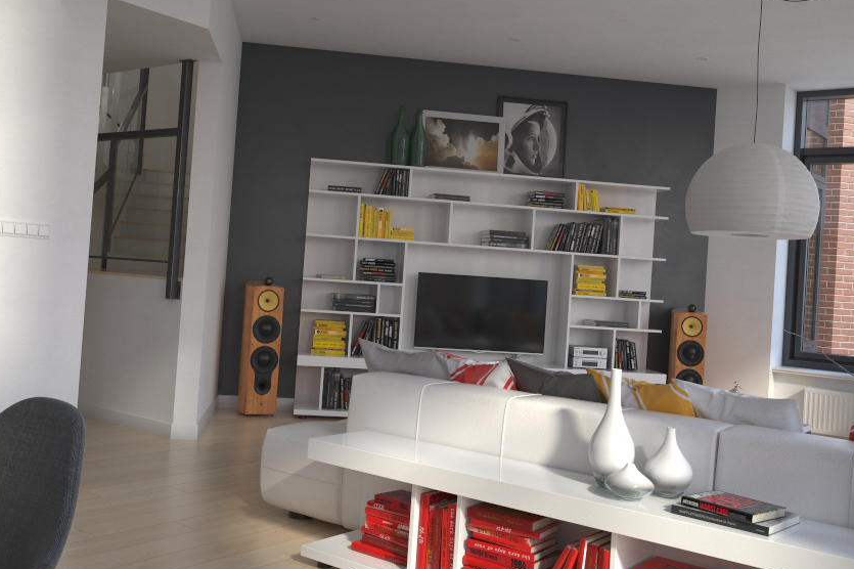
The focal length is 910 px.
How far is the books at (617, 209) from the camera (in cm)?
770.6
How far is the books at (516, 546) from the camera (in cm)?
319.4
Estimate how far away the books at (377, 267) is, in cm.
742.1
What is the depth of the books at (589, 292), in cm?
767.6
